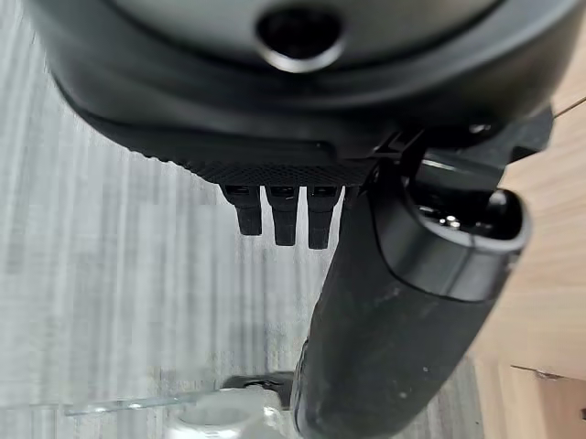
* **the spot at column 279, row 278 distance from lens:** 24.2 inches
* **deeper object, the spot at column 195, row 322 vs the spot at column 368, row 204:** The spot at column 195, row 322
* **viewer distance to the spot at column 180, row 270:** 22.8 inches
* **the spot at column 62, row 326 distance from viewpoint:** 20.6 inches
